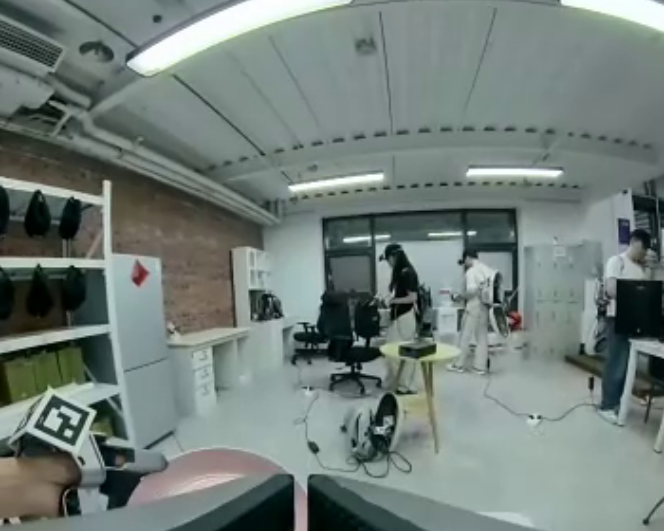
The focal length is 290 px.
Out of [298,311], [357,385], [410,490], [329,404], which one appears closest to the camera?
[410,490]

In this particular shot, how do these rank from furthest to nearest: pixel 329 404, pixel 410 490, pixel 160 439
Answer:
1. pixel 329 404
2. pixel 160 439
3. pixel 410 490

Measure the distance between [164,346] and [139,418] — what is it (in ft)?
2.036

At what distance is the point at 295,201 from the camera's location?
551.6 centimetres

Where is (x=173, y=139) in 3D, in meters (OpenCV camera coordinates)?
(-1.694, -1.473, 2.914)

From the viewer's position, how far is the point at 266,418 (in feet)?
7.733

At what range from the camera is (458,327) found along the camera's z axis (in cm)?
451.2

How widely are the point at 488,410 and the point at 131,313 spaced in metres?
3.207

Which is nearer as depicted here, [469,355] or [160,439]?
[160,439]

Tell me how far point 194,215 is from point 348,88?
2.453 meters

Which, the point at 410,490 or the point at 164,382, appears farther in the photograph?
the point at 164,382

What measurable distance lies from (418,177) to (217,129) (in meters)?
3.088

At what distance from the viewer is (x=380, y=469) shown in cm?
155.2

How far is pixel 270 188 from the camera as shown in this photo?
4814 millimetres

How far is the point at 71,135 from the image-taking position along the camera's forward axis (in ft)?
5.574

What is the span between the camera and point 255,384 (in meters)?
3.363

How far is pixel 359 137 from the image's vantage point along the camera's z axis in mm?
3359

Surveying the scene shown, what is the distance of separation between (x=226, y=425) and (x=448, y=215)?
473.6 centimetres

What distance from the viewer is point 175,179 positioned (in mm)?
2998

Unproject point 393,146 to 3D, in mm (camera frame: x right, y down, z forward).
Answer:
(702, -1355, 3295)

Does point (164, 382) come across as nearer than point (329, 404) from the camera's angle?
Yes

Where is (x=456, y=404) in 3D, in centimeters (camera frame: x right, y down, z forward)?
(126.6, 131.7, 253.3)

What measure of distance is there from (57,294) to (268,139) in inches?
104.29
